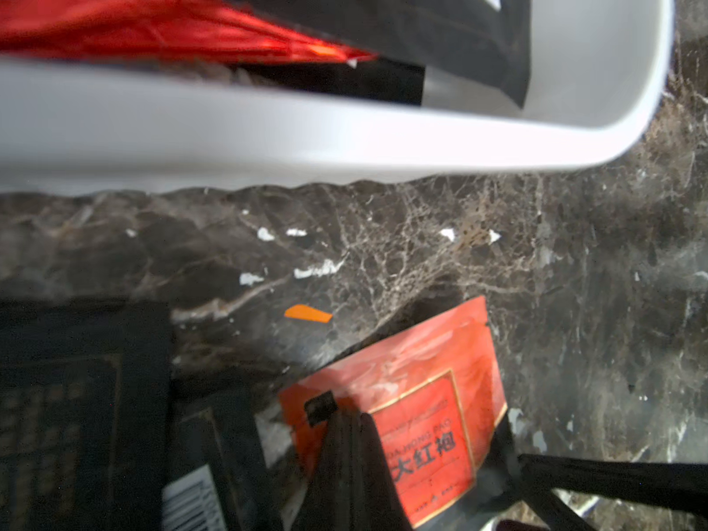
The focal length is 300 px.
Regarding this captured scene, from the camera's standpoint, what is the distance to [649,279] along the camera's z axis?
214 millimetres

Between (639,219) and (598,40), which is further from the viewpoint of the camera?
(639,219)

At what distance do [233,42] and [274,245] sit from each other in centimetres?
4.7

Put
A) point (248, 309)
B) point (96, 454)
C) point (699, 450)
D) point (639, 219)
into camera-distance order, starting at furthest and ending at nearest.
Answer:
point (699, 450) > point (639, 219) > point (248, 309) > point (96, 454)

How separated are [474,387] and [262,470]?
85mm

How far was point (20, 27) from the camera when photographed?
45 millimetres

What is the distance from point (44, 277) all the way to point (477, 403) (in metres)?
0.141

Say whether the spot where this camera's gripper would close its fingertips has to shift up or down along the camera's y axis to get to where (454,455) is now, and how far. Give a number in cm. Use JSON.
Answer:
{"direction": "down", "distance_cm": 2.1}

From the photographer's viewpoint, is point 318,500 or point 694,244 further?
point 694,244

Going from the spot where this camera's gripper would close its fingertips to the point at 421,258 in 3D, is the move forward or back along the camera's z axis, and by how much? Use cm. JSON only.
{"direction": "forward", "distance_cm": 2.0}

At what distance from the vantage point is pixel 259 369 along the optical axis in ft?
0.284

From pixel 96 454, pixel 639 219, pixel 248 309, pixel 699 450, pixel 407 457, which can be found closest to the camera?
pixel 96 454

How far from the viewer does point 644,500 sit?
100 mm

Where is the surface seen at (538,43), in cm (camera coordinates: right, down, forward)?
(5.2, -5.9, 8.2)

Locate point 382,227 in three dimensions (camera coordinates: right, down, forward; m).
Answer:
(0.010, -0.013, 0.108)

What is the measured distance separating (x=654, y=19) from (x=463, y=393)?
4.56 inches

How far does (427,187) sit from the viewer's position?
11.8 cm

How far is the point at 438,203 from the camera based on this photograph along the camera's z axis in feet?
0.395

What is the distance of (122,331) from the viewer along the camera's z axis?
0.231 feet

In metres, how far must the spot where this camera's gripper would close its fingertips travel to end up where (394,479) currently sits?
0.028

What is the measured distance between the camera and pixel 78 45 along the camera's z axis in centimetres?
5.1

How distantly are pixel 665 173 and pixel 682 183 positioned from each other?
3.4 centimetres

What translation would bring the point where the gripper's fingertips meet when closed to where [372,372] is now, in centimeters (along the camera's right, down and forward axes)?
(0.6, -1.3, 0.7)

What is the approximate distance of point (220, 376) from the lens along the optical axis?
8.2 cm

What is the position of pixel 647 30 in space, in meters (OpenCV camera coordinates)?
(0.066, -0.049, 0.065)

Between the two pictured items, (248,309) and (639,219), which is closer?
(248,309)
